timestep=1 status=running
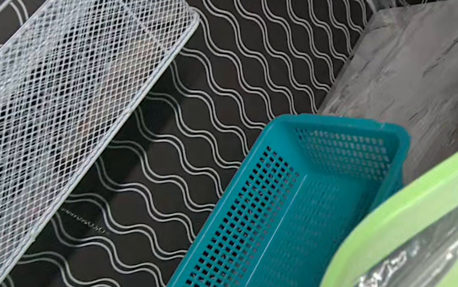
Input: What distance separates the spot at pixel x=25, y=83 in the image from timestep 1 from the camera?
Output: Depth: 38.1cm.
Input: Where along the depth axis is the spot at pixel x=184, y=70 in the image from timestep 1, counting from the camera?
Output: Roughly 61.8cm.
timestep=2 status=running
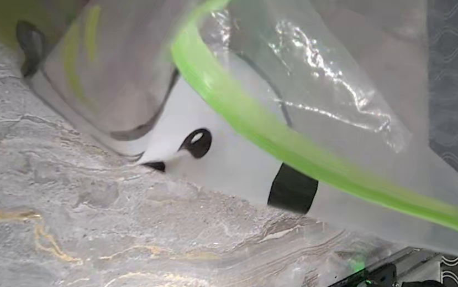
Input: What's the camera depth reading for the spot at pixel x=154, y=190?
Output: It's roughly 38.3cm from the lens.
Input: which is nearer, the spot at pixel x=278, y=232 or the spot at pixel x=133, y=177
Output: It looks like the spot at pixel x=133, y=177 is nearer.
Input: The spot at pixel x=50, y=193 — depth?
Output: Depth: 34.1cm.
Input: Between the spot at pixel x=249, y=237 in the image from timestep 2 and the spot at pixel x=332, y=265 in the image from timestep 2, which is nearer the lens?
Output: That's the spot at pixel x=249, y=237 in the image from timestep 2.
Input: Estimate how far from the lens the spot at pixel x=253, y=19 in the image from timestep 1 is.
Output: Depth: 68.0cm.
